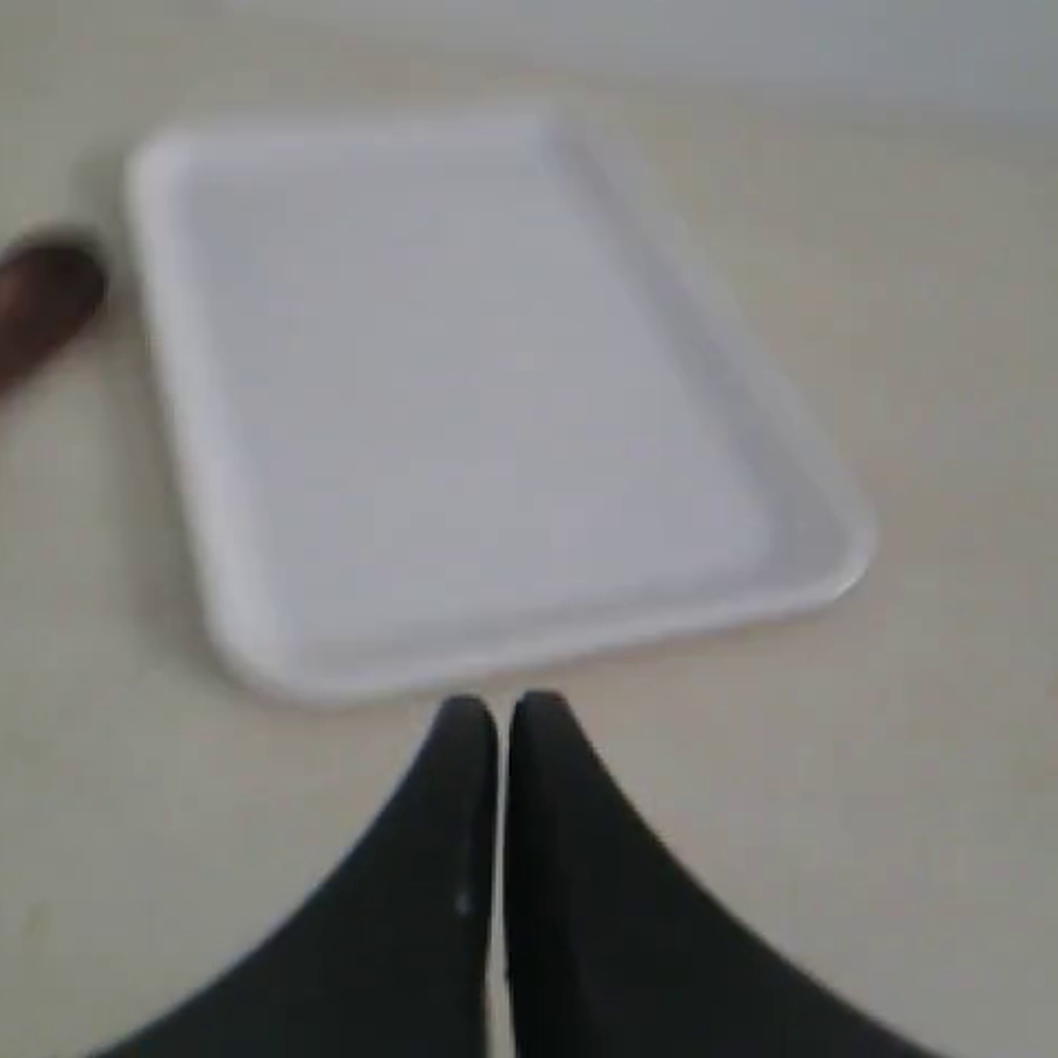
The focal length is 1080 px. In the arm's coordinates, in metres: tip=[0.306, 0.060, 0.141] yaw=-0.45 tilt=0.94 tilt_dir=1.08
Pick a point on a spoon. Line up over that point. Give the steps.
Spoon: at (47, 287)
Where the gripper would land: (450, 994)
Offset right in the picture ≈ -0.136 m
Offset up in the picture ≈ 0.206 m
Picture right, in the arm's axes = (cos(yaw), sin(yaw)) = (cos(-0.45), sin(-0.45)) = (0.900, -0.435)
Picture up, in the arm's axes = (-sin(yaw), cos(yaw)) = (0.435, 0.900)
Move = offset right × picture right + offset up × picture up = -0.136 × (0.900, -0.435) + 0.206 × (0.435, 0.900) = (-0.033, 0.245) m
Target = tip + move = (0.306, 0.060) + (-0.033, 0.245) = (0.273, 0.305) m
Length of the move = √((-0.033)² + 0.245²) = 0.247 m
Lined up before moving (within 0.02 m)? 0.247 ≥ 0.02, so no
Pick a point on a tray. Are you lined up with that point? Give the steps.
Tray: at (483, 439)
Where the gripper would land: (450, 994)
Offset right in the picture ≈ 0.005 m
Offset up in the picture ≈ 0.161 m
Picture right, in the arm's axes = (cos(yaw), sin(yaw)) = (cos(-0.45), sin(-0.45)) = (0.900, -0.435)
Picture up, in the arm's axes = (-sin(yaw), cos(yaw)) = (0.435, 0.900)
Move = offset right × picture right + offset up × picture up = 0.005 × (0.900, -0.435) + 0.161 × (0.435, 0.900) = (0.075, 0.143) m
Target = tip + move = (0.306, 0.060) + (0.075, 0.143) = (0.381, 0.203) m
Length of the move = √(0.075² + 0.143²) = 0.161 m
Lined up (within 0.02 m)? 0.161 ≥ 0.02, so no
